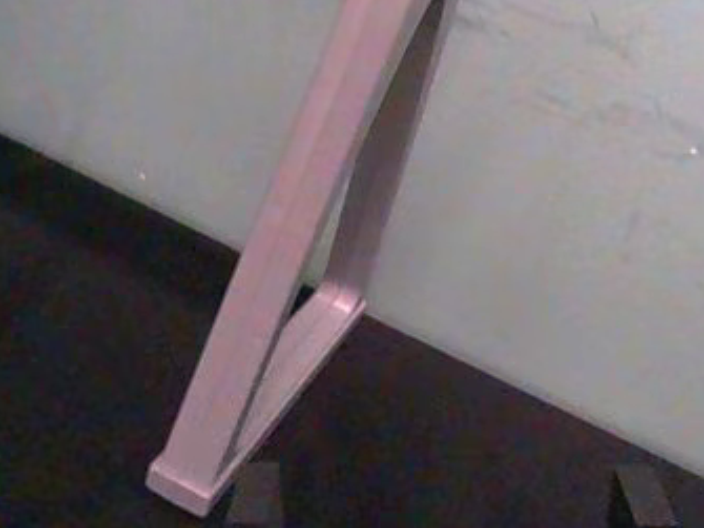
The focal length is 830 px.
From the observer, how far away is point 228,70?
0.44 meters

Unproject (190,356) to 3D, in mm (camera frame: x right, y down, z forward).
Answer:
(-72, 41, 380)

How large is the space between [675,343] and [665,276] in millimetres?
37

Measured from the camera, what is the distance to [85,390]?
343mm

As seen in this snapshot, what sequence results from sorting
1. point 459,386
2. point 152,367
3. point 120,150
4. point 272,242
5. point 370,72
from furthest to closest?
1. point 120,150
2. point 459,386
3. point 152,367
4. point 272,242
5. point 370,72

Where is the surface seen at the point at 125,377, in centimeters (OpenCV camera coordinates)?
(-9.4, 4.7, 35.6)

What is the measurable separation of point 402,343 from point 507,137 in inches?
4.81

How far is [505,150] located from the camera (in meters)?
0.40

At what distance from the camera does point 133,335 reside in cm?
38.0

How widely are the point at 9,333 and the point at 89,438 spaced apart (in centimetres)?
6.7

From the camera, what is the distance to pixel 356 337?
0.43m

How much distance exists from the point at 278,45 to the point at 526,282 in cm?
17.7

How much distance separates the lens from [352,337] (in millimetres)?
431

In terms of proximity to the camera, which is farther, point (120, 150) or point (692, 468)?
point (120, 150)

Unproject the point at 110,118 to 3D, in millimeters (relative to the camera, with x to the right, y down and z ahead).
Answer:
(-136, -82, 474)

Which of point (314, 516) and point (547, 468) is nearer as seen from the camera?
point (314, 516)

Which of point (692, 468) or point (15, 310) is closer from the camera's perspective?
point (15, 310)

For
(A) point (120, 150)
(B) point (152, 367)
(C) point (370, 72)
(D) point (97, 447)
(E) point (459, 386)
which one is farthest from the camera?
(A) point (120, 150)

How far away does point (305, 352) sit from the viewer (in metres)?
0.39

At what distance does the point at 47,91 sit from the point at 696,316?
0.38 meters

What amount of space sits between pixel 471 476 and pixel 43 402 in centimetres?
18.2

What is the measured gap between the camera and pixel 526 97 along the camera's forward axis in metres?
0.39

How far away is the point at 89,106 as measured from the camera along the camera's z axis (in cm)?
47.6
